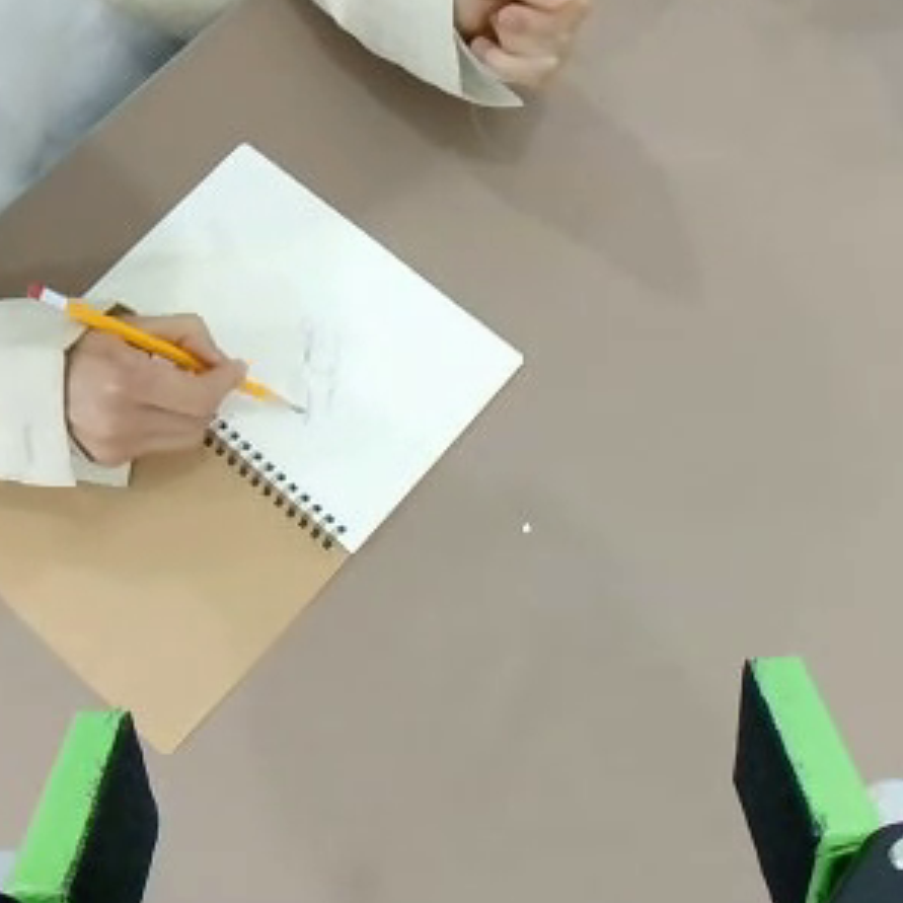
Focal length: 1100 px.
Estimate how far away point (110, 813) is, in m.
0.118
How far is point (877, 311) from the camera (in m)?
0.587
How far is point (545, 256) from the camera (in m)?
0.605
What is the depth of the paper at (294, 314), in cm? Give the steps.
Real span ~ 20.5 cm
Opposite edges: (183, 203), (437, 457)
Span in pixels = sqrt((437 - 183)**2 + (457 - 203)**2) = 359 px
Depth = focal length * real span / span in pixels = 1100 * 20.5 / 359 = 62.8 cm
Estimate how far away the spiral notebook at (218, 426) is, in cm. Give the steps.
Real span ~ 27.8 cm
Opposite edges: (34, 627), (382, 249)
Span in pixels = sqrt((382 - 34)**2 + (627 - 249)**2) = 514 px
Depth = focal length * real span / span in pixels = 1100 * 27.8 / 514 = 59.5 cm
